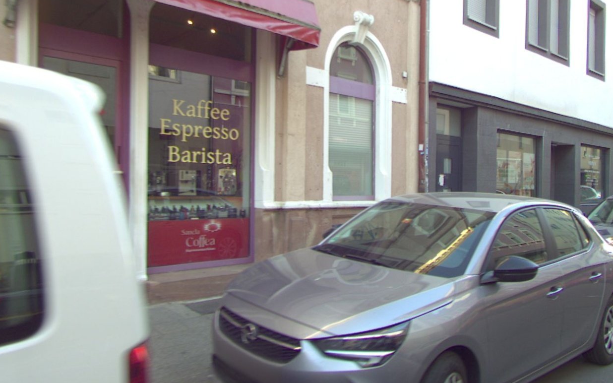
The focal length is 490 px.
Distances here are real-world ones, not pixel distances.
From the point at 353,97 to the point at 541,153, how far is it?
647 cm

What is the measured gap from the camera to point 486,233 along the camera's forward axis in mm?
3292

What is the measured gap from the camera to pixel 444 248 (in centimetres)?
458

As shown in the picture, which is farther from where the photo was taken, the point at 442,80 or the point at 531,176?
the point at 531,176

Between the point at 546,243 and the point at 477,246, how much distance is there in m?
1.40

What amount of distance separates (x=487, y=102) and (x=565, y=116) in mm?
3700

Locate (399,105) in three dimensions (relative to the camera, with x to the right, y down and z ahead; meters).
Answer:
(1.61, -1.41, 8.47)

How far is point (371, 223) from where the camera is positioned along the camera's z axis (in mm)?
3954

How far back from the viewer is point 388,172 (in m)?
8.27

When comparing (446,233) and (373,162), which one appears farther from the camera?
(373,162)

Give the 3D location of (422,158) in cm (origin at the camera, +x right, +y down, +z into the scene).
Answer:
(201, -55, 859)

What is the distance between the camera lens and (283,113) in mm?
6752

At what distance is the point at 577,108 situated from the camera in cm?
1337

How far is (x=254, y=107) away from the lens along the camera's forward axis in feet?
22.0

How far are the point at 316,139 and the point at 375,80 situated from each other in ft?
6.00

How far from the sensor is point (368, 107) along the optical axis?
832 centimetres

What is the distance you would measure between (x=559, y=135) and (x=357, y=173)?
23.5ft

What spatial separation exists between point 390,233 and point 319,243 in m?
0.65

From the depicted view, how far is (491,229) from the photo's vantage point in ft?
11.1

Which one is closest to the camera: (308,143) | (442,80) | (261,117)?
(261,117)

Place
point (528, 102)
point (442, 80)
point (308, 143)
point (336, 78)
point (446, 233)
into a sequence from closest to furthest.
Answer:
point (446, 233) < point (308, 143) < point (336, 78) < point (442, 80) < point (528, 102)

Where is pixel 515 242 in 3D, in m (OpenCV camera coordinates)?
(1.71, 0.41, 4.09)

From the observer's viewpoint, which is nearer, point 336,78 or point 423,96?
point 336,78
